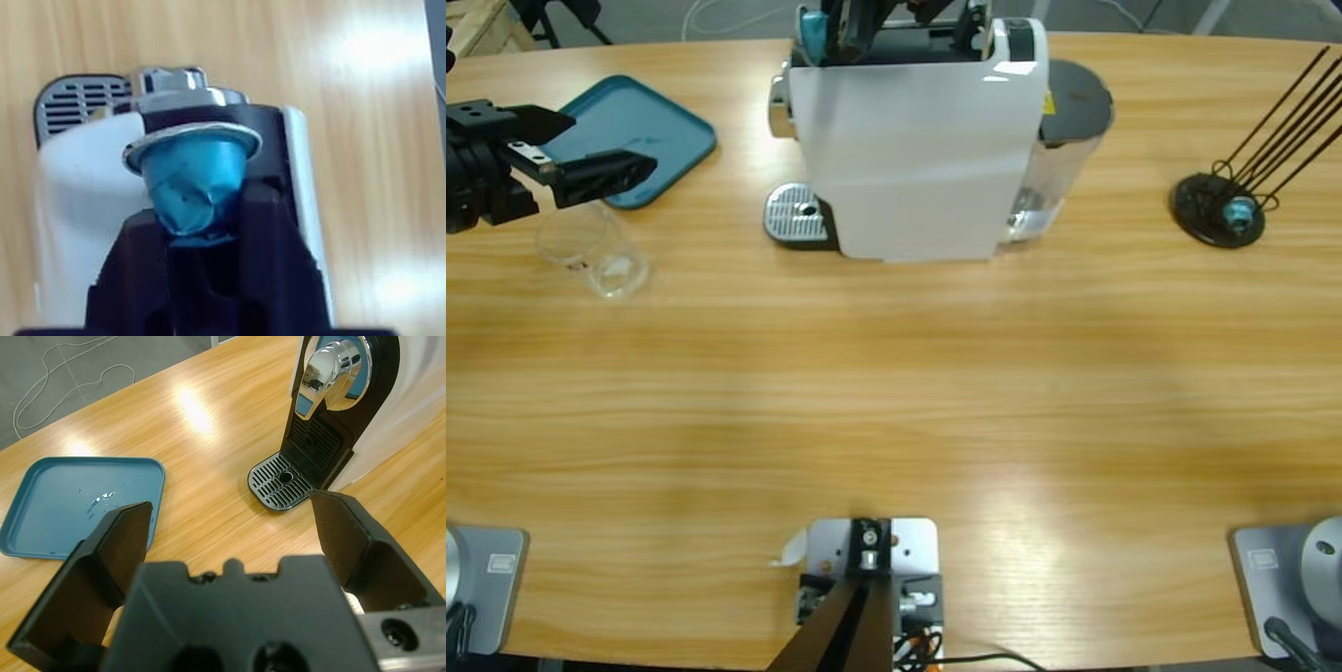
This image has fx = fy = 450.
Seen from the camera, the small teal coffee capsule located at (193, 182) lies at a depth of 11 cm.
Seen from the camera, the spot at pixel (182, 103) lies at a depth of 14 cm.
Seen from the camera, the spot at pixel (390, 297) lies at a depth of 44 cm.
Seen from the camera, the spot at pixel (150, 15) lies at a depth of 37 cm.
